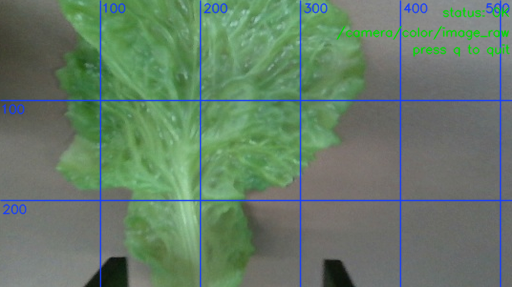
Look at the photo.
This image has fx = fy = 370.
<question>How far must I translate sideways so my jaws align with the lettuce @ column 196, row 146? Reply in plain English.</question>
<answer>It's 1.0 cm to the left.</answer>
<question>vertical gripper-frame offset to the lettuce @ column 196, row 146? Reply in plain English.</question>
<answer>Target offset 5.9 cm up.</answer>
